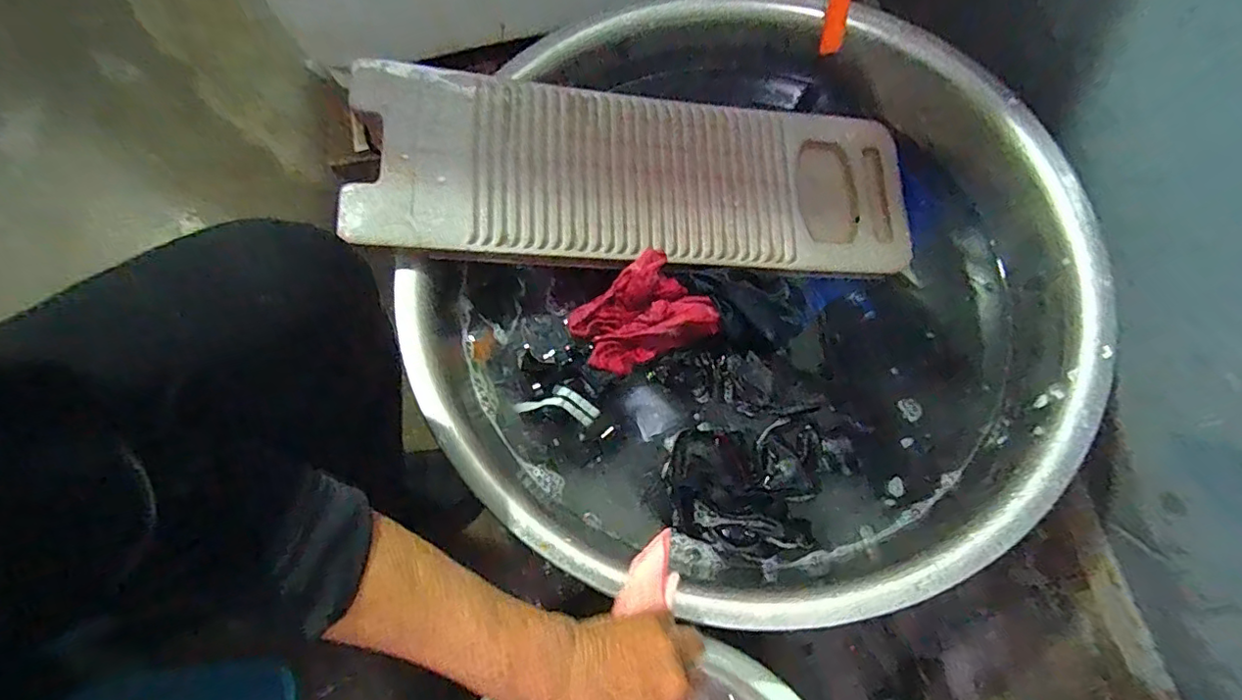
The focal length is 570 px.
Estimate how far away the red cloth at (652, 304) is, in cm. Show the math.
Edge pixels: (591, 367), (686, 287)
Actual span ≈ 12.6 cm
Span in pixels = √((686 - 591)² + (367 - 287)²) = 124 px
Distance = focal length · actual span / span in pixels = 570 · 12.6 / 124 = 57.9 cm
